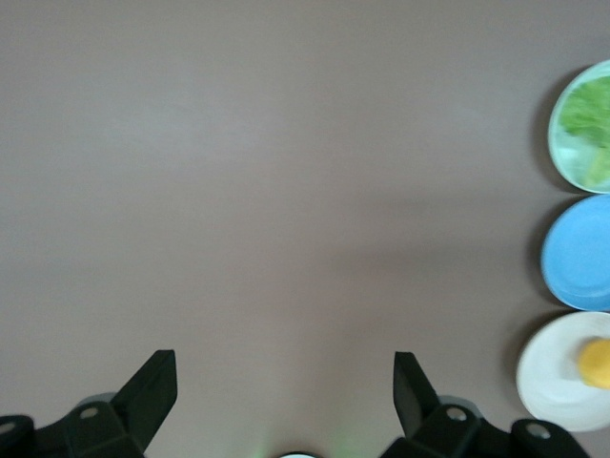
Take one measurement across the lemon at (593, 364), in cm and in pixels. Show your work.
Actual size ≈ 7.6 cm
Edge pixels: (593, 340), (593, 385)
Size in the image = 385 − 340 = 45 px
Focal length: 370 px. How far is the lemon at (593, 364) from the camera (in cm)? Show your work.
Depth = focal length × actual size ÷ size in the image = 370 × 7.6 ÷ 45 = 62.5 cm
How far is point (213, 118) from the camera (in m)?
0.57
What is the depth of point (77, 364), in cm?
65.0
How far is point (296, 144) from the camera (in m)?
0.58
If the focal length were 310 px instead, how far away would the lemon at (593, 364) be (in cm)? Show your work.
Depth = focal length × actual size ÷ size in the image = 310 × 7.6 ÷ 45 = 52.4 cm
